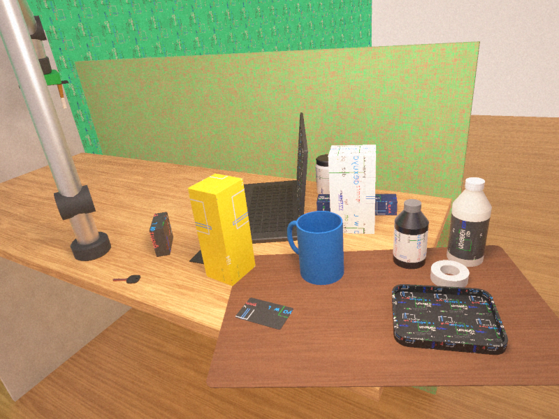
Taking the card @ x=265, y=313 as the reference, the box @ x=353, y=186 is farther away by 16 centimeters.
Of the key @ x=129, y=279 and the mug @ x=318, y=246, the lower depth value goes to the mug.
The surface at x=277, y=169 lies at a distance from the key @ x=129, y=279 of about 68 centimeters.
Of the surface at x=476, y=229 and the surface at x=277, y=169, the one with the larger depth is the surface at x=277, y=169.
